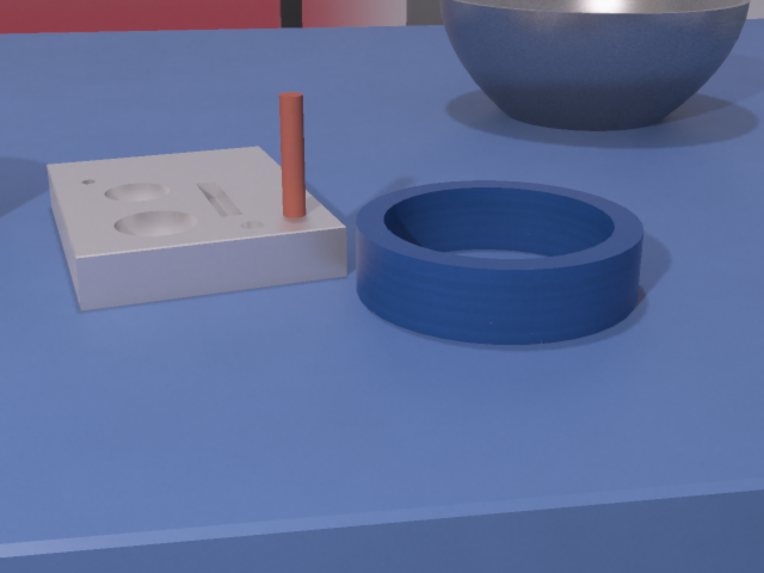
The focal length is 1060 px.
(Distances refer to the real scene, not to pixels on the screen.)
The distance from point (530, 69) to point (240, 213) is 223 millimeters.
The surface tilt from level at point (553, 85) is 56 degrees.
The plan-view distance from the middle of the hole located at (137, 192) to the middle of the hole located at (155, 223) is 40 millimeters.
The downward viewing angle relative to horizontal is 22 degrees.
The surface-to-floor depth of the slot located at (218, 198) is 6 millimeters.
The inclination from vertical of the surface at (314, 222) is 90 degrees.
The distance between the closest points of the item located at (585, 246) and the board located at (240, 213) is 5 millimeters.
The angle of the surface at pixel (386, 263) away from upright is 0 degrees.
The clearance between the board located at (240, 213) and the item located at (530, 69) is 150 millimeters.
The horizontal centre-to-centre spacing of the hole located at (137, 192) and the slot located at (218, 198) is 33 millimeters.
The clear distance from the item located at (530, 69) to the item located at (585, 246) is 157 millimeters.
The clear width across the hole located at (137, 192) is 24 millimeters.
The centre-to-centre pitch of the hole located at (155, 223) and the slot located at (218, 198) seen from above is 34 millimeters.
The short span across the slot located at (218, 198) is 8 millimeters.
